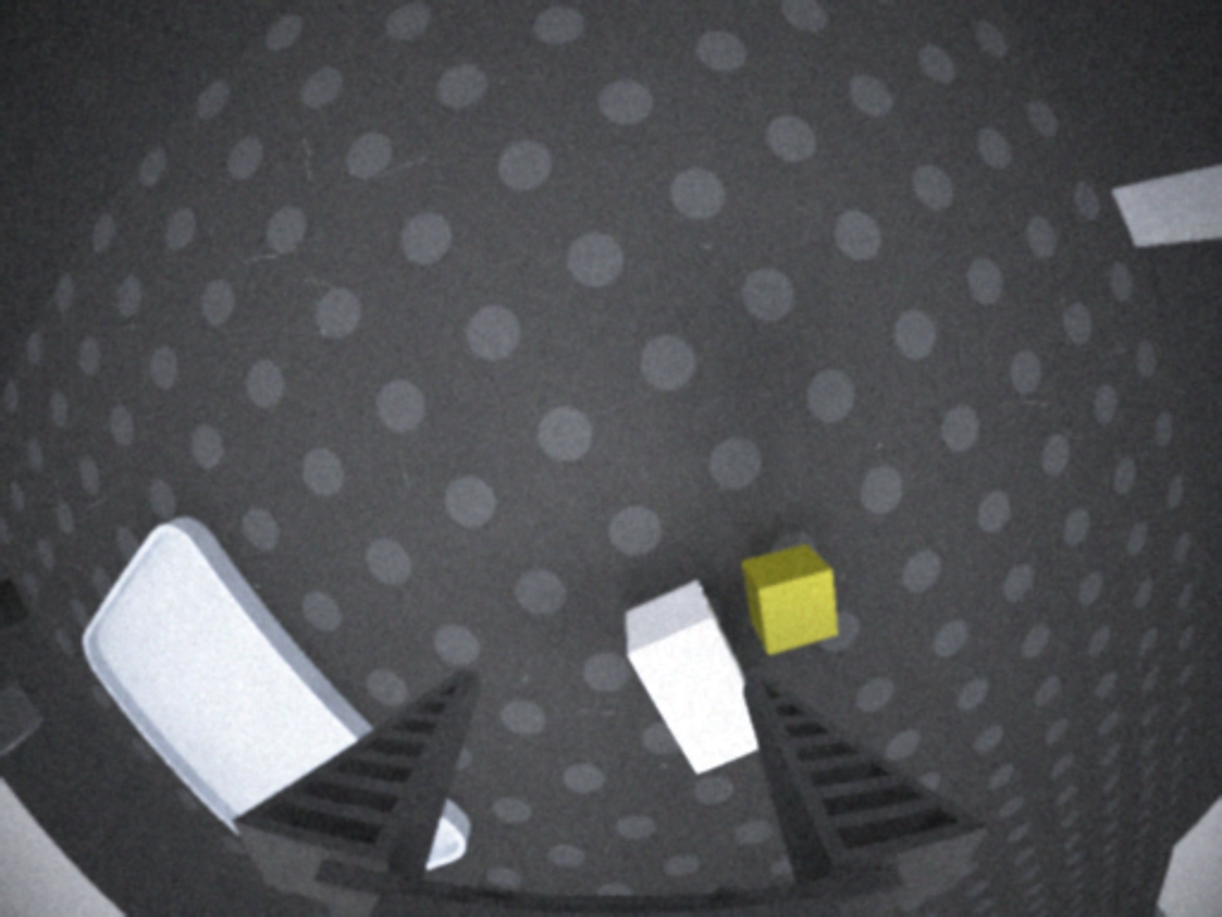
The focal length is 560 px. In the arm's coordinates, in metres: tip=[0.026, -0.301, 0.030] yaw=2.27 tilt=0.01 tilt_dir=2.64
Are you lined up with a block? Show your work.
Block: pixel (690, 674)
Spot straight below the gripper: (610, 594)
Error right in the picture: about 0.026 m
Error up in the picture: about -0.015 m
Picture right, in the arm's axes = (cos(yaw), sin(yaw)) = (cos(2.27), sin(2.27)) = (-0.644, 0.765)
Picture up, in the arm's axes = (-sin(yaw), cos(yaw)) = (-0.765, -0.644)
Move = error right * picture right + error up * picture up = 0.026 * (-0.644, 0.765) + (-0.015) * (-0.765, -0.644) = (-0.005, 0.030) m
Target = tip + move = (0.026, -0.301) + (-0.005, 0.030) = (0.021, -0.271) m
Length of the move = sqrt((-0.005)^2 + 0.030^2) = 0.030 m
Lined up (within 0.02 m)? 0.030 >= 0.02, so no
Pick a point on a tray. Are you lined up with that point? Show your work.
Tray: pixel (223, 679)
Spot straight below the gripper: (610, 594)
Error right in the picture: about -0.186 m
Error up in the picture: about -0.058 m
Picture right, in the arm's axes = (cos(yaw), sin(yaw)) = (cos(2.27), sin(2.27)) = (-0.644, 0.765)
Picture up, in the arm's axes = (-sin(yaw), cos(yaw)) = (-0.765, -0.644)
Move = error right * picture right + error up * picture up = -0.186 * (-0.644, 0.765) + (-0.058) * (-0.765, -0.644) = (0.164, -0.105) m
Target = tip + move = (0.026, -0.301) + (0.164, -0.105) = (0.190, -0.406) m
Length of the move = sqrt(0.164^2 + (-0.105)^2) = 0.195 m
Lined up (within 0.02 m)? 0.195 >= 0.02, so no
